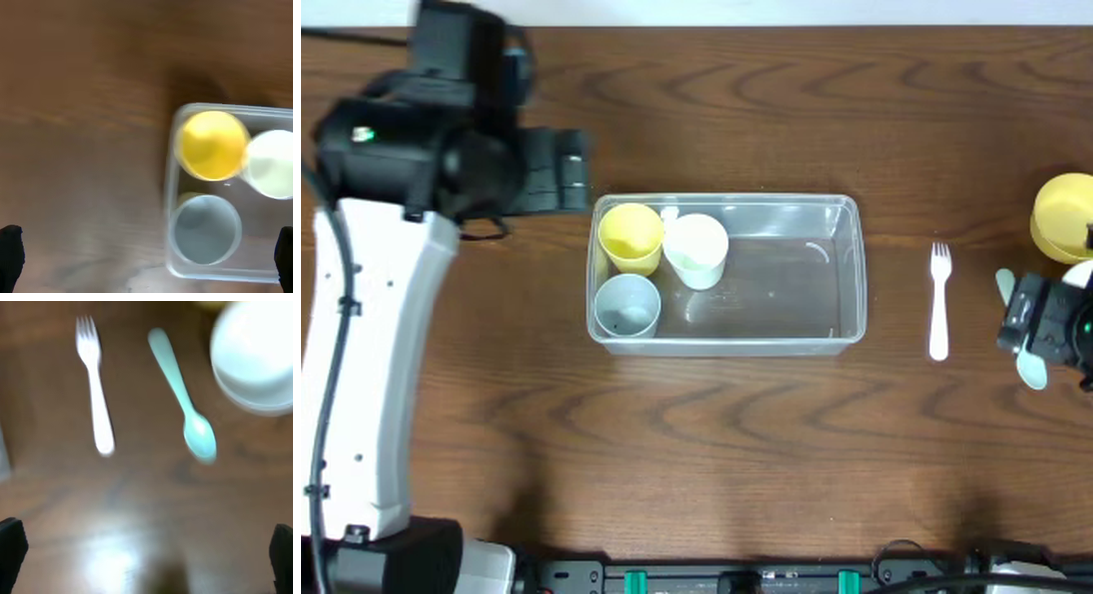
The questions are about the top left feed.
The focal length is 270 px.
Operator: Check whether the end effector's approach axis comes within 0.046 m of the yellow cup at (211, 144). Yes or no?
Robot: no
Operator: Along the gripper's pointing direction, how far is the fingertip plane from the yellow cup at (211, 144) (m)?
Robot: 0.198 m
